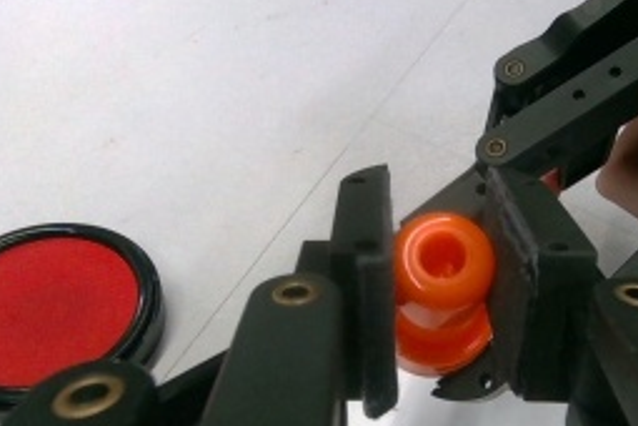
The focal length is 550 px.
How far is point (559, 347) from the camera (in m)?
0.083
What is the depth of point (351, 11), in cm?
32.9
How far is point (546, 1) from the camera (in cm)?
38.1
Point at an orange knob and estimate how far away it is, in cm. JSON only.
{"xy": [446, 259], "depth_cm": 10.1}
